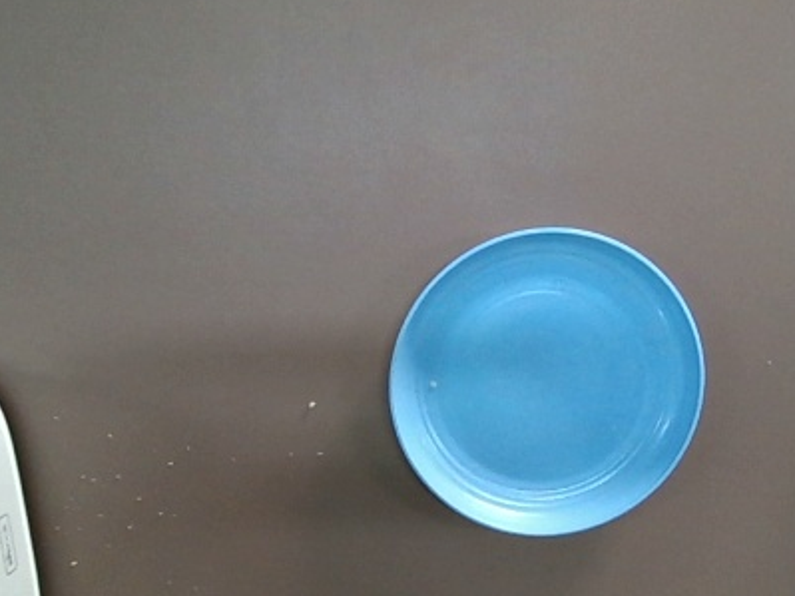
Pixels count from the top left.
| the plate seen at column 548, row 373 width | 7.8 inches |
